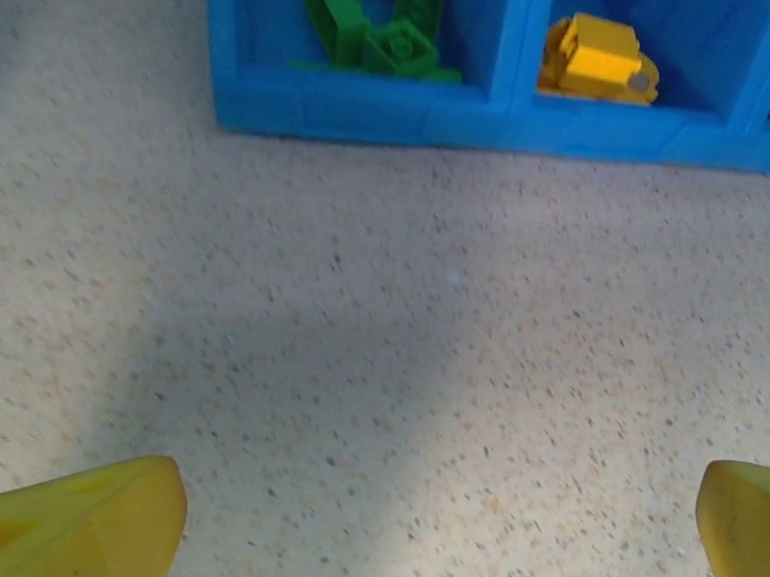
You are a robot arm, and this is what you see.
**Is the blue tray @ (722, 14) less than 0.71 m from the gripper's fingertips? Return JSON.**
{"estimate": true}

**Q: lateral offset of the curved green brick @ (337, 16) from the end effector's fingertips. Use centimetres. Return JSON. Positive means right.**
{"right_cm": -6.4}

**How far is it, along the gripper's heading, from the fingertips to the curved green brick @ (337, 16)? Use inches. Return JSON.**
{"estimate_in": 12.0}

